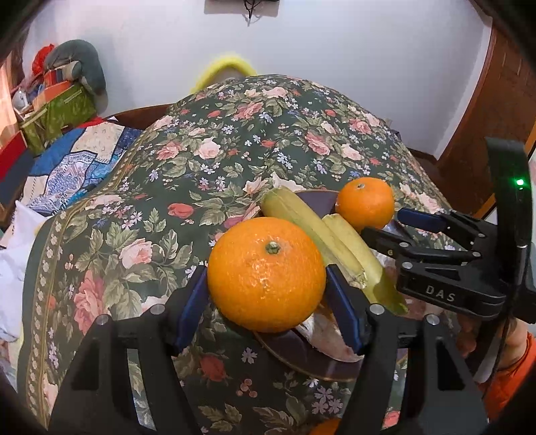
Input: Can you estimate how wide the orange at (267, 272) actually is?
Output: ~6.0 cm
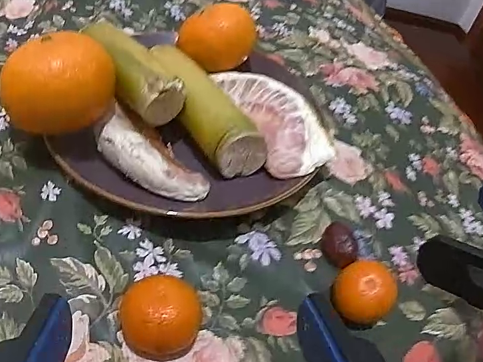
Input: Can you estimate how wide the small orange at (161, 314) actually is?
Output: ~3.6 cm
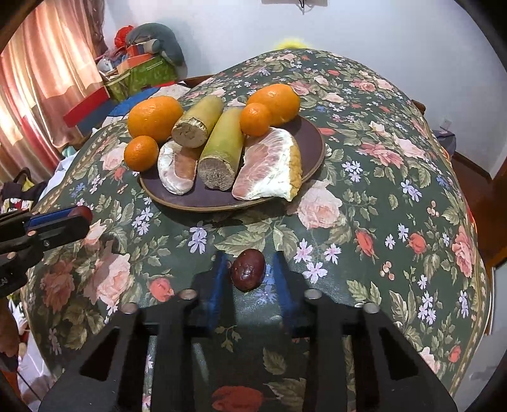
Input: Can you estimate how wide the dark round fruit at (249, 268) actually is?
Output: ~2.1 cm
